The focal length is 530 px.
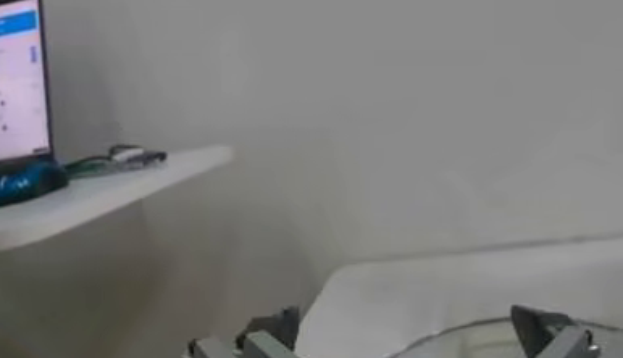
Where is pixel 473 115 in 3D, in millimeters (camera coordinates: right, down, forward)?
(220, -86, 700)

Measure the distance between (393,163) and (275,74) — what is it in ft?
0.687

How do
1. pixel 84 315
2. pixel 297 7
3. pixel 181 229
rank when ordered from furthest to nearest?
pixel 84 315 → pixel 181 229 → pixel 297 7

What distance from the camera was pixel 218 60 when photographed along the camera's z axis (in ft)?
2.591

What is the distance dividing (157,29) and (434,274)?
1.737ft

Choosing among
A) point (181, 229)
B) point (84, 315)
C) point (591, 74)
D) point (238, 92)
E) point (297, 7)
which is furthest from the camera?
point (84, 315)

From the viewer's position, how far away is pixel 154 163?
644 millimetres

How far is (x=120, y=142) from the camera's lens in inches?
34.21

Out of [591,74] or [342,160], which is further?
[342,160]

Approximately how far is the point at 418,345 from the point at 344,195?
11.89 inches

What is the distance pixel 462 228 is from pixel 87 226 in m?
0.609

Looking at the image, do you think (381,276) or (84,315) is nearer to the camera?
(381,276)

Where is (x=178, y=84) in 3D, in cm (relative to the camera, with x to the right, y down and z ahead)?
(-19.3, -13.9, 81.8)

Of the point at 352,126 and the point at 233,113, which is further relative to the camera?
the point at 233,113

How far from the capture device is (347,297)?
671mm

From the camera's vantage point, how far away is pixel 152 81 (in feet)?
2.719

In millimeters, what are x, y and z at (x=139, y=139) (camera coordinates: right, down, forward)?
(-261, -60, 858)

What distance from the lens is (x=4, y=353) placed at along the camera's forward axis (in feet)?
3.409

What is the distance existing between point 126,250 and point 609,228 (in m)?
0.746

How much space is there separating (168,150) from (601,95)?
2.055 feet

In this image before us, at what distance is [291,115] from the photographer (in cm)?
77.6

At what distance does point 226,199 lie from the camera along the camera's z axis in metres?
0.837

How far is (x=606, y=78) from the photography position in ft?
2.098
